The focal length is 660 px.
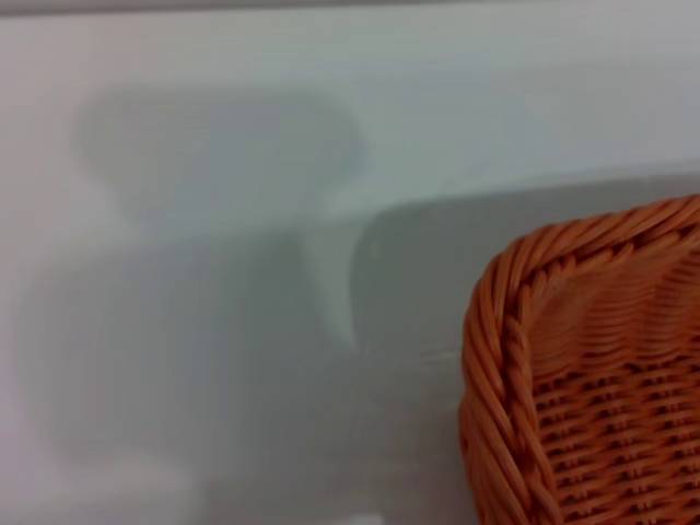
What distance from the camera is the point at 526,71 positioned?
0.29 m

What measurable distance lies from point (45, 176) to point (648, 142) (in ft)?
0.80

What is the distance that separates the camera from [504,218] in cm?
27.1

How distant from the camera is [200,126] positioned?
0.26 meters

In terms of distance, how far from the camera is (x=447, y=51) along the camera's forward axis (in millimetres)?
285

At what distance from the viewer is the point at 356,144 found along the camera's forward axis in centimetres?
26.6

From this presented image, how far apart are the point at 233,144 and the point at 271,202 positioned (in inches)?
1.12

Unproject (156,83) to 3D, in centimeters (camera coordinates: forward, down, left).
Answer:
(26.6, -7.2, 7.4)

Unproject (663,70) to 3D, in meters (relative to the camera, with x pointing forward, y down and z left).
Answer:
(0.300, -0.087, -0.143)

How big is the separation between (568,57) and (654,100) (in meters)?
0.04

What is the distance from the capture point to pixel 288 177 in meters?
0.26

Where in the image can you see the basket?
(590, 372)

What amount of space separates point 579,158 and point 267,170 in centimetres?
13.0

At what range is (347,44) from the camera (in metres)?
0.28

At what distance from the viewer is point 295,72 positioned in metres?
0.27
